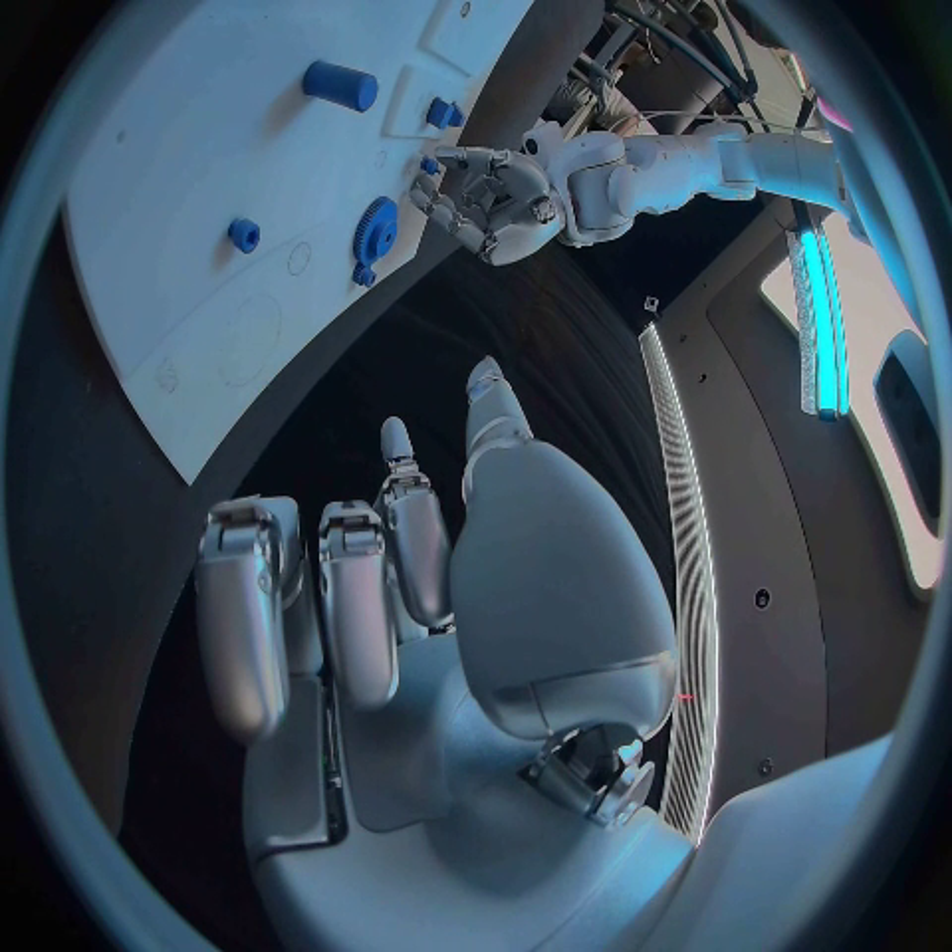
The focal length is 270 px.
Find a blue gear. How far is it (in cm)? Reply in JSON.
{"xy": [373, 227], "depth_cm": 20.5}
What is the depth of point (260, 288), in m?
0.14
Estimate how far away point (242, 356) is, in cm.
15.4
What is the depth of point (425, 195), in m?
0.23
